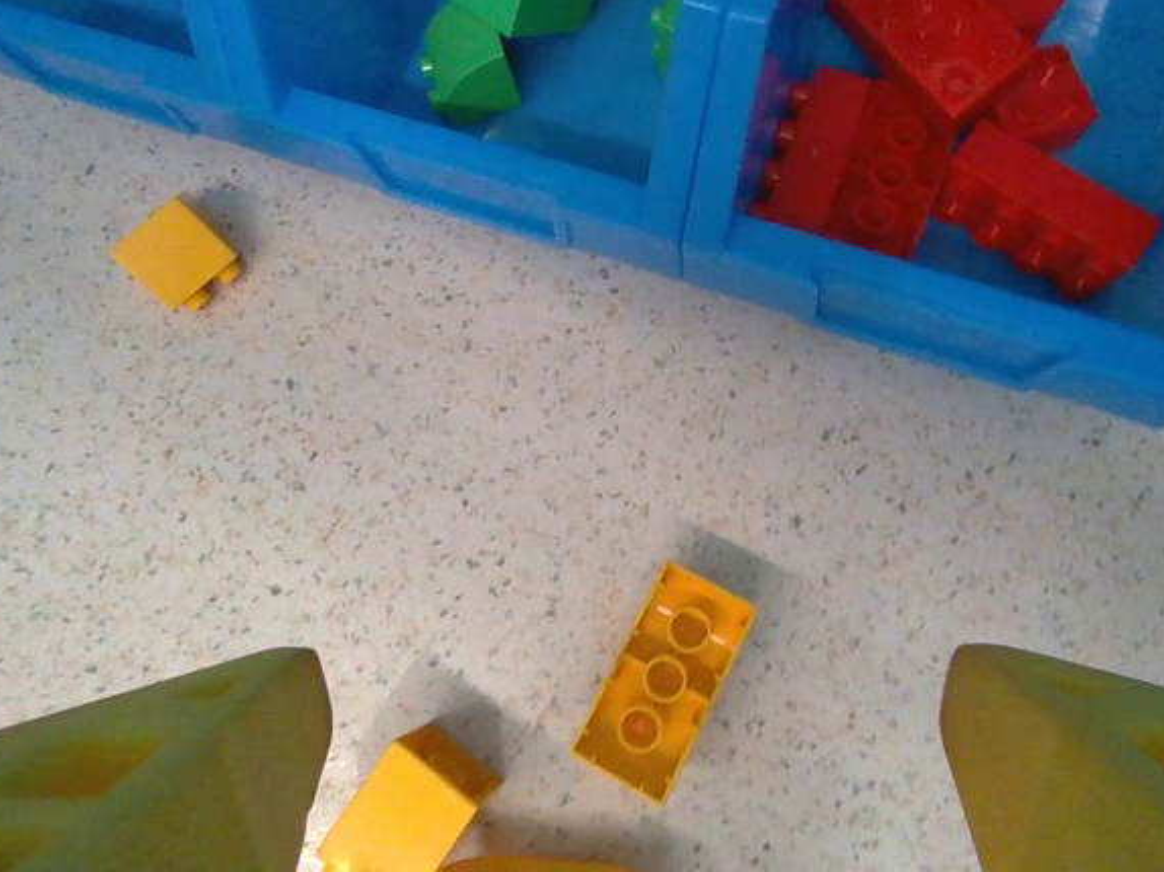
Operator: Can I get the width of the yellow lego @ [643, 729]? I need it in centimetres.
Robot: The real-world width of the yellow lego @ [643, 729] is close to 3.0 cm.
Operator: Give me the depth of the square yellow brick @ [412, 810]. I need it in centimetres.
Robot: The square yellow brick @ [412, 810] is at a depth of 22.4 cm.
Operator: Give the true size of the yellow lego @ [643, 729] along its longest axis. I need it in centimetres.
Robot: The physical length of the yellow lego @ [643, 729] comes to roughly 6.2 cm.
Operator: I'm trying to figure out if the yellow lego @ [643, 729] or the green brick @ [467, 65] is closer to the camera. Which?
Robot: Depth-wise, of the yellow lego @ [643, 729] and the green brick @ [467, 65], the nearer is the yellow lego.
